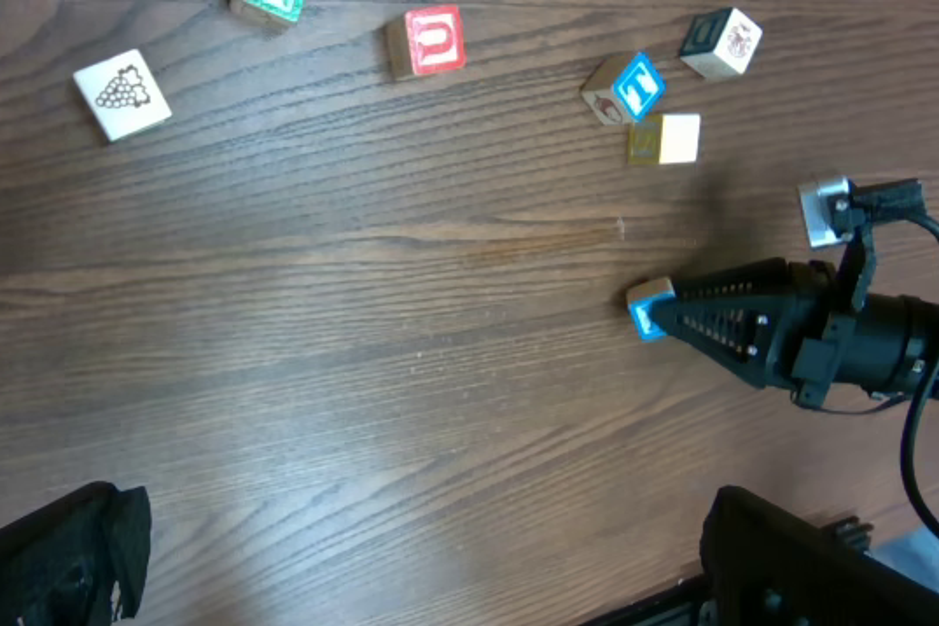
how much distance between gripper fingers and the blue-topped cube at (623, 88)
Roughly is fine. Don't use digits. Thirty-two centimetres.
